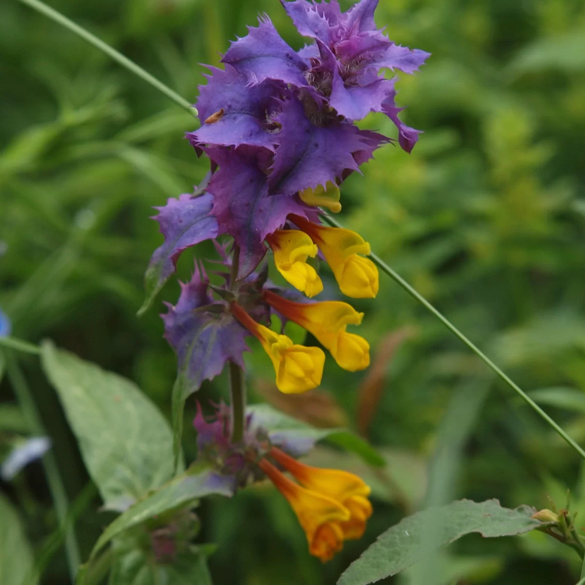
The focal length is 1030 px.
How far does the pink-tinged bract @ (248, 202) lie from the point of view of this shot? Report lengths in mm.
127 mm
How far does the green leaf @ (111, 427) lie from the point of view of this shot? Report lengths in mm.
167 mm
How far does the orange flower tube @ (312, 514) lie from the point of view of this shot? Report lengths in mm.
144 mm
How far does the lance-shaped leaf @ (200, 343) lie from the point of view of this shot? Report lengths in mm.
137 mm
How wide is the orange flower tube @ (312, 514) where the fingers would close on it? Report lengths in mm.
6 mm
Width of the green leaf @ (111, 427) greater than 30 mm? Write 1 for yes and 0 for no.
0
